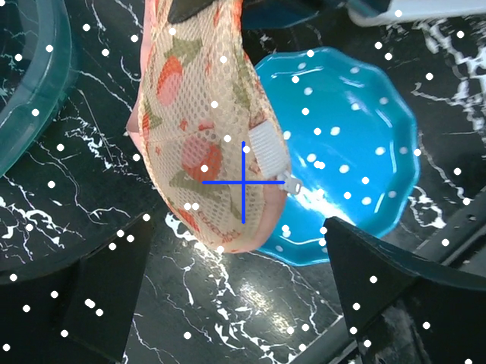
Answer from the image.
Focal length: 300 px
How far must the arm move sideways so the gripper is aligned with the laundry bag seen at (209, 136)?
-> Left by 1.2 cm.
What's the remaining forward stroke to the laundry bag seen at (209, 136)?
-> 1.1 cm.
